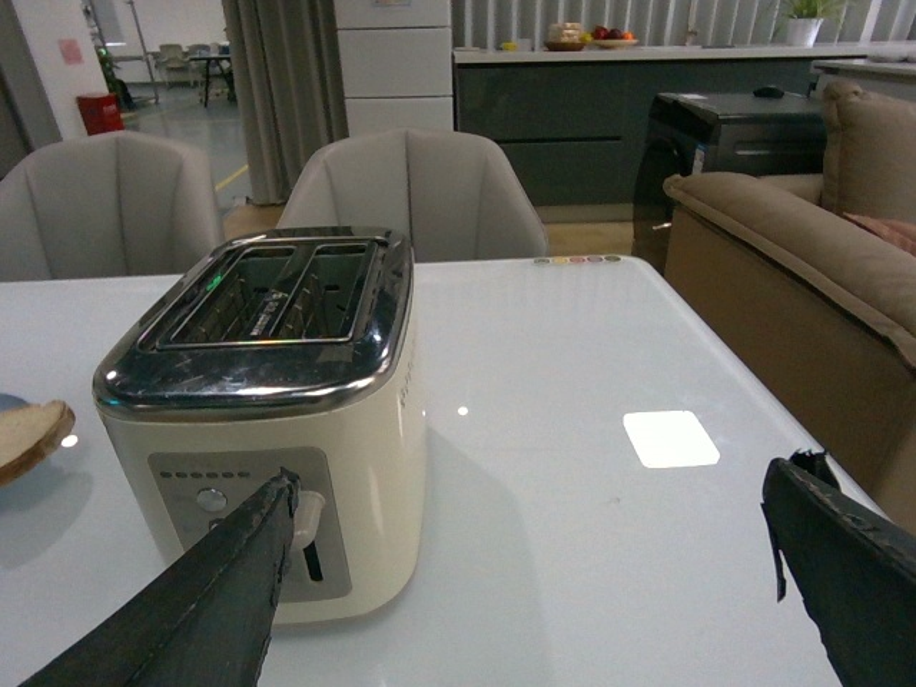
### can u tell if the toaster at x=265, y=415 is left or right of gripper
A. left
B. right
A

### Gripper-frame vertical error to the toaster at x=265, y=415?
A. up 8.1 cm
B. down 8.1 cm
B

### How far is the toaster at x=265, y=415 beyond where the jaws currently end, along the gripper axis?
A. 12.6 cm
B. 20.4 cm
A

